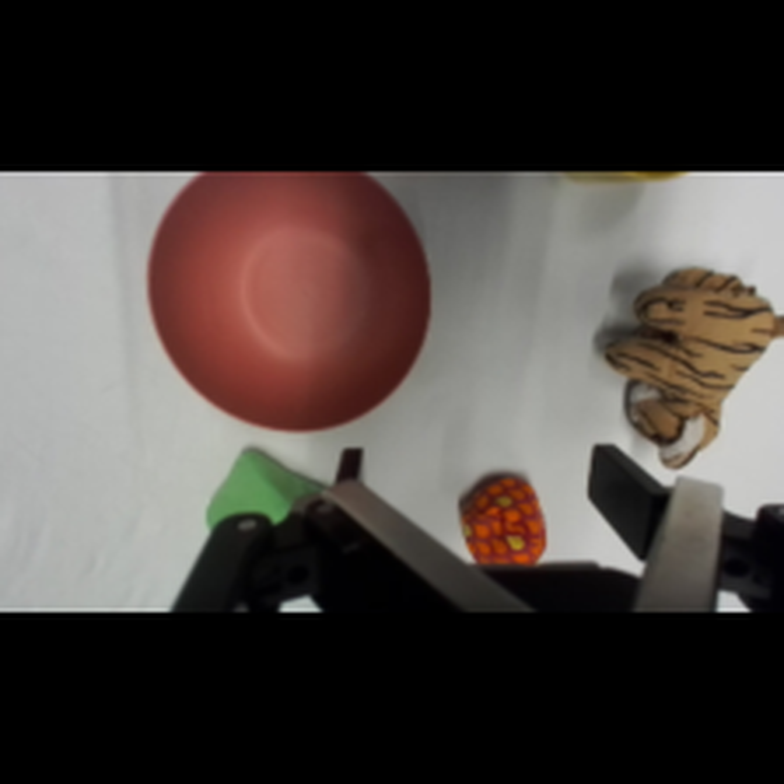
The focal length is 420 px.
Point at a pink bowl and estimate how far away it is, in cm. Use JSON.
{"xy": [288, 299], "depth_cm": 31.5}
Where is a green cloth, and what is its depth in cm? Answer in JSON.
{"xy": [257, 484], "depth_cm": 32.7}
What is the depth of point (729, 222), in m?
0.313
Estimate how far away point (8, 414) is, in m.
0.334
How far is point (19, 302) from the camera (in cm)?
31.1
